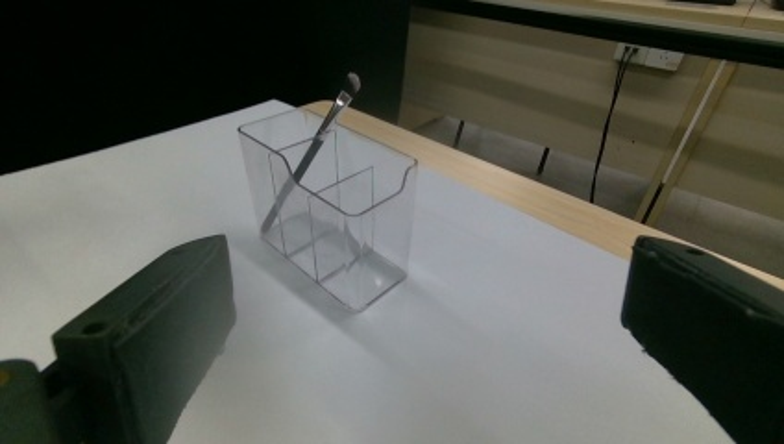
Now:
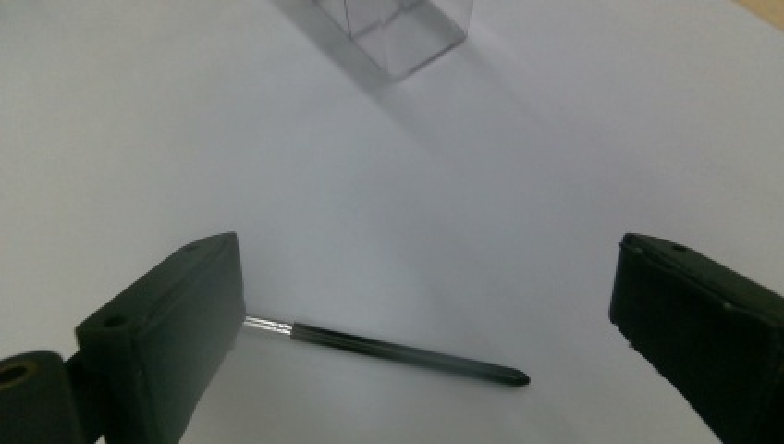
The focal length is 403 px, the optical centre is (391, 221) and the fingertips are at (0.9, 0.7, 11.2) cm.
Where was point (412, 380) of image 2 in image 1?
out of view
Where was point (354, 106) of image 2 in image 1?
[324, 335]
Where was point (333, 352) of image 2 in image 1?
out of view
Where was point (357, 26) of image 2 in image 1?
[323, 273]
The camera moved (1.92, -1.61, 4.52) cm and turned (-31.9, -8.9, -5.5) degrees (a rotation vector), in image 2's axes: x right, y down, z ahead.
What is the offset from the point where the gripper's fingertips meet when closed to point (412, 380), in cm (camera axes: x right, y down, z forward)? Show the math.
Same point in image 1: out of view, so can't triangulate
Depth ≈ 16.9 cm
Right of the camera = (x − centre x) × depth / focal length = (412 − 391) × 16.9 / 403 = 0.9 cm
Down from the camera = (y − centre y) × depth / focal length = (380 − 221) × 16.9 / 403 = 6.7 cm
From the fingertips = (right, down, depth) − fingertips = (0.9, 6.7, 16.9) − (0.9, 0.7, 11.2) = (0.0, 6.0, 5.7) cm
Is that point where the fingertips would close? no
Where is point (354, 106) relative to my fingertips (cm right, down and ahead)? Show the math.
Same point in image 1: (324, 335)
Lens distortion: small
Without the rotation = (324, 335) rotated by (31.9, 8.9, 5.5) degrees = (389, 101)
Parallax in x = 389 − 354 = 35 px
Pixels from centre = 389 − 391 = -2 px
Depth = (focal length × move right − pixels from centre × move ahead) / parallax = (403 × 1.92 − (-2) × 4.52) / 35 = (773.76 − (-9.04)) / 35 = 782.8 / 35 = 22.4 cm
Right of the camera = (x − centre x) × depth / focal length = (354 − 391) × 22.4 / 403 = -2.1 cm
Down from the camera = (y − centre y) × depth / focal length = (106 − 221) × 22.4 / 403 = -6.4 cm
From the fingertips = (right, down, depth) − fingertips = (-2.1, -6.4, 22.4) − (0.9, 0.7, 11.2) = (-3.0, -7.1, 11.2) cm
Is that point where the fingertips would close? no
